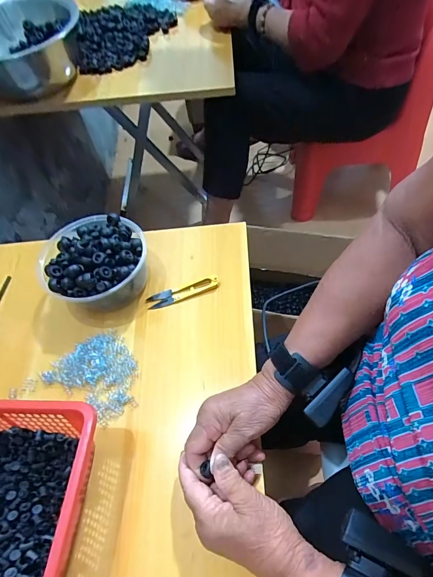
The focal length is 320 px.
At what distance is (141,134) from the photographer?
107.2 centimetres

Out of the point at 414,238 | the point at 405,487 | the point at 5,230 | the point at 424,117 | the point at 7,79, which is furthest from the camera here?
the point at 424,117

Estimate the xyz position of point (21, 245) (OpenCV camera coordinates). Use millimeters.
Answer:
(-298, -49, 595)

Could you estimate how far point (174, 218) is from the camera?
1.35 metres

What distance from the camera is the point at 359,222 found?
116.5 cm

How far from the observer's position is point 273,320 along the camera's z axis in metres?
0.72

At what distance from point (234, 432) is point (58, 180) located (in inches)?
42.18

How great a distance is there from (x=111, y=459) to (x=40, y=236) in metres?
0.76

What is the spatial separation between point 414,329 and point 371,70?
83.1 cm

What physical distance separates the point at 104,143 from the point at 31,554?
158.4cm

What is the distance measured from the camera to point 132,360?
0.43 m

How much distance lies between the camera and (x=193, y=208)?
4.465ft

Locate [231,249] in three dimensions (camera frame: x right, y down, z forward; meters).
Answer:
(0.031, -0.050, 0.529)

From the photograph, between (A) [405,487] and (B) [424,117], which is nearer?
(A) [405,487]

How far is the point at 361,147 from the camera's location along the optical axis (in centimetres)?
100.9

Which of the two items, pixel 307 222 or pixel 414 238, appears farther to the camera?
pixel 307 222

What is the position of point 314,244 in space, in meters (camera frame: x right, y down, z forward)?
(0.279, -0.105, 0.891)

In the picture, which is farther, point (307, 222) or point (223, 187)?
point (307, 222)

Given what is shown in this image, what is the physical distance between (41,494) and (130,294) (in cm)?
26.7

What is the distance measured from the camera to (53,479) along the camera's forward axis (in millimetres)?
347

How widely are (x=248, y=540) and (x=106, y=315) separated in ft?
1.16

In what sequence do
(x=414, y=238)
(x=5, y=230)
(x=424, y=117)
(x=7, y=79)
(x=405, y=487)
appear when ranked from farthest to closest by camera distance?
1. (x=424, y=117)
2. (x=5, y=230)
3. (x=7, y=79)
4. (x=414, y=238)
5. (x=405, y=487)

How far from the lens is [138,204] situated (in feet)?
4.30
